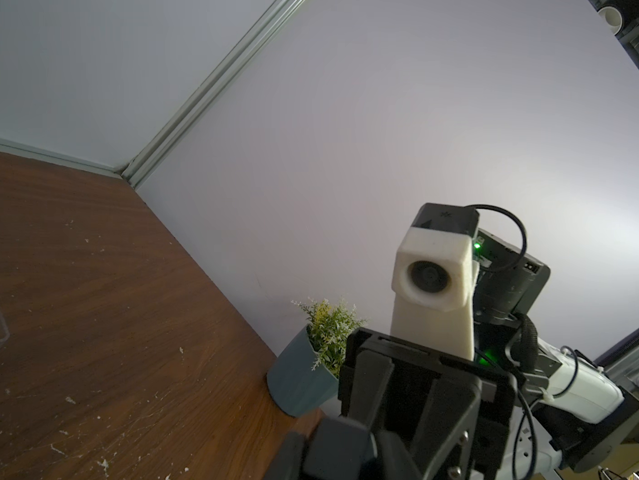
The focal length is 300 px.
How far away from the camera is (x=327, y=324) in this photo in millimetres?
539

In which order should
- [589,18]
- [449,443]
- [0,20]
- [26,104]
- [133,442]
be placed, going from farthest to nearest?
[589,18]
[26,104]
[0,20]
[133,442]
[449,443]

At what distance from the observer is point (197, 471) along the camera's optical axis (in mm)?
338

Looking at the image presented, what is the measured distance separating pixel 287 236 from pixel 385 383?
54.0cm

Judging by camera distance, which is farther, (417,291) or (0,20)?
(0,20)

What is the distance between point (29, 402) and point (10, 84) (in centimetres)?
40.8

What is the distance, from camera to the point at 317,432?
0.078m

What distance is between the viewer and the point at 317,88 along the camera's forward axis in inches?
26.07

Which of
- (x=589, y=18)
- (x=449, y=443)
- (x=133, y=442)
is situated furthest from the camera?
(x=589, y=18)

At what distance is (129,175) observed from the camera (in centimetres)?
70.9

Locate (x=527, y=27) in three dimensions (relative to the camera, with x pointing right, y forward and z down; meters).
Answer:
(0.398, 0.591, -0.377)

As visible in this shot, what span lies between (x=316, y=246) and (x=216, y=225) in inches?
9.01

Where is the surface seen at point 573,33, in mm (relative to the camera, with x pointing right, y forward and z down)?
(481, 579, -362)

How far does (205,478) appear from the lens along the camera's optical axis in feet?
1.108

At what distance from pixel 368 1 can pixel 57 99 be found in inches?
22.21

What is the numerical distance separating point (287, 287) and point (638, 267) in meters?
0.720

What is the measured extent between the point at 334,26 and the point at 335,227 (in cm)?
37.8

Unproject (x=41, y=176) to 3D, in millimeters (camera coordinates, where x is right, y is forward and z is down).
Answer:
(-419, 502, -88)

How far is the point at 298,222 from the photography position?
67.8 centimetres

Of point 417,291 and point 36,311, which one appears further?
point 36,311

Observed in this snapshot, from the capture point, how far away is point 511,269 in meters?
0.213

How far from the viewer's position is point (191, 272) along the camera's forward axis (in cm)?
63.0

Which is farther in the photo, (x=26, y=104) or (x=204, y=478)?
(x=26, y=104)
